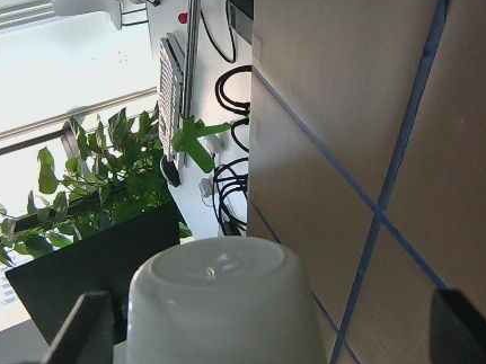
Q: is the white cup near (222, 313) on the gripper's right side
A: No.
